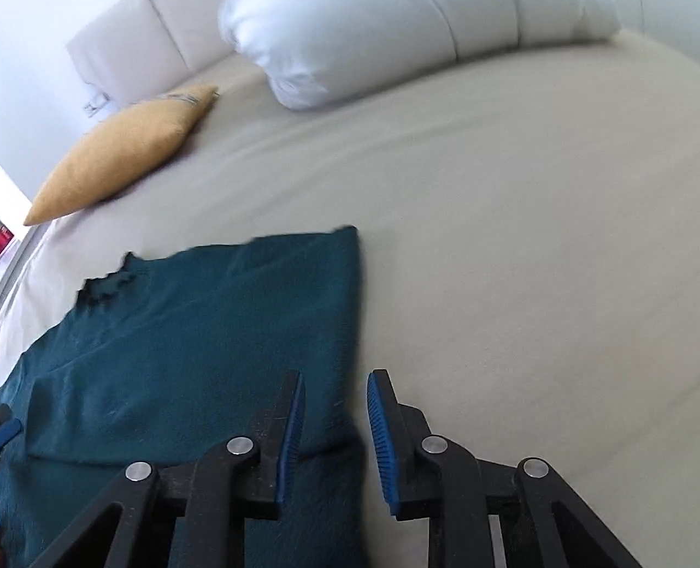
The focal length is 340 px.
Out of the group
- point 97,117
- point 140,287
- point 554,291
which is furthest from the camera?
point 97,117

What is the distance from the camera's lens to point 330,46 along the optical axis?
0.961 feet

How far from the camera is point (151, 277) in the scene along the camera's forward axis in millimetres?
259

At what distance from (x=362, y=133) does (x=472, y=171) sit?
119 mm

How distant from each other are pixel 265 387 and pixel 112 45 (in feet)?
6.055

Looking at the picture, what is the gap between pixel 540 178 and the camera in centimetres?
18.8

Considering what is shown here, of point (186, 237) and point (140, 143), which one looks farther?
point (140, 143)

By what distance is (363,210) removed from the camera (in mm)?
219

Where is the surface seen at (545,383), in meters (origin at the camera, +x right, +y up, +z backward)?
(0.082, -0.040, -0.119)

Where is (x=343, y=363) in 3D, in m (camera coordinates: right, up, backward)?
(-0.003, -0.036, -0.152)

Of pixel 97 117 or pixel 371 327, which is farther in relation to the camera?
pixel 97 117

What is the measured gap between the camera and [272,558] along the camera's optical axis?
0.337 ft

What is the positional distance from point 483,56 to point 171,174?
0.441m

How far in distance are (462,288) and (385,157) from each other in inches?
5.45

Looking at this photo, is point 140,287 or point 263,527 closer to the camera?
point 263,527

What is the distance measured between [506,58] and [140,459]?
0.517m

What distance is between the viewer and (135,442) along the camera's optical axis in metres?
0.160

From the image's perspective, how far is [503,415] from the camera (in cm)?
11.8

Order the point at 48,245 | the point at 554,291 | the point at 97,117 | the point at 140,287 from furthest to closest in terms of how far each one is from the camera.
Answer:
the point at 97,117, the point at 48,245, the point at 140,287, the point at 554,291

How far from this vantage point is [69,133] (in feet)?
4.370

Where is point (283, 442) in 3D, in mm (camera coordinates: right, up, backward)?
(-17, -40, -78)

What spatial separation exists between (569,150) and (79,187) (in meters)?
0.698

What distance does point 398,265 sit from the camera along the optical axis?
182 mm
